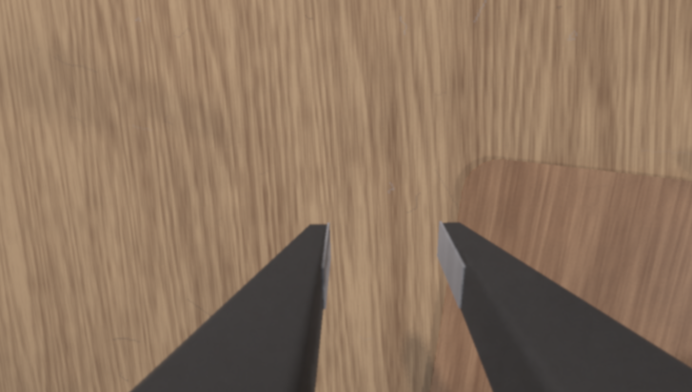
measured depth of the surface at [643, 329]: 17.5 centimetres.
camera-nearest of the surface at [103, 367] and the surface at [461, 114]: The surface at [461, 114].
the surface at [374, 281] depth value: 19.3 centimetres.
the surface at [224, 4] camera range: 18.7 centimetres.
est. distance the surface at [461, 114] to the surface at [643, 329]: 12.4 centimetres.
distance from camera to the surface at [131, 0]: 19.4 centimetres.
